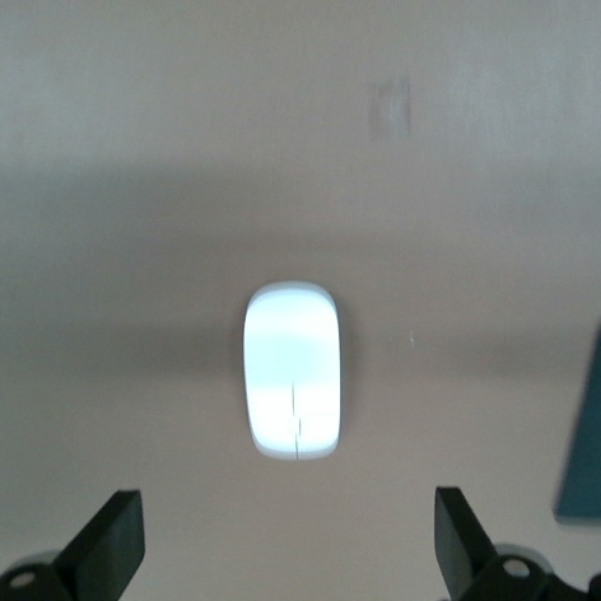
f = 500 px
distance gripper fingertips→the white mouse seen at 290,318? It's 151 mm.
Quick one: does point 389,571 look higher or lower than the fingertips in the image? Point 389,571 is lower in the image.
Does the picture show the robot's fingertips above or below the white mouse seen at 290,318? The robot's fingertips appear below the white mouse seen at 290,318 in the picture.
